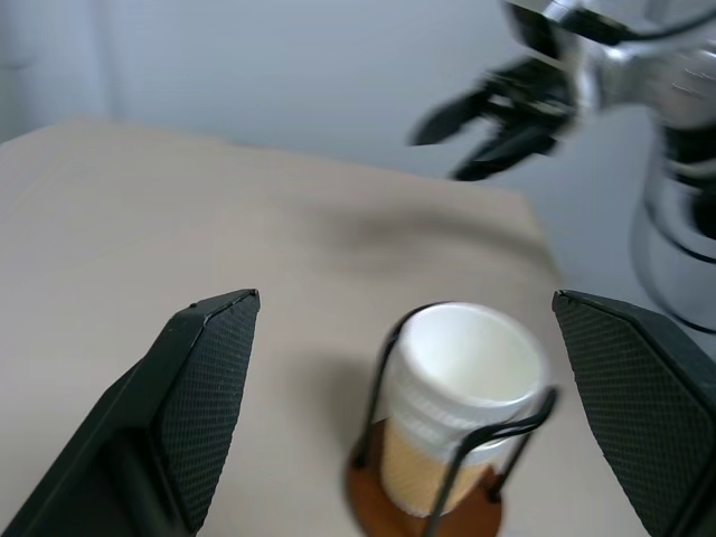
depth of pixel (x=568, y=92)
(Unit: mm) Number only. 313
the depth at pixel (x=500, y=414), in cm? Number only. 20.4
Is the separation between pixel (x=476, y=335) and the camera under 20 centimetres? No
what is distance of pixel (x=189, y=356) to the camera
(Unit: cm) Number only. 6.7
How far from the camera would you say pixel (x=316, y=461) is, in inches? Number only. 11.5
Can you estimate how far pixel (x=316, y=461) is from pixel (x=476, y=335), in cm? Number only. 14.1
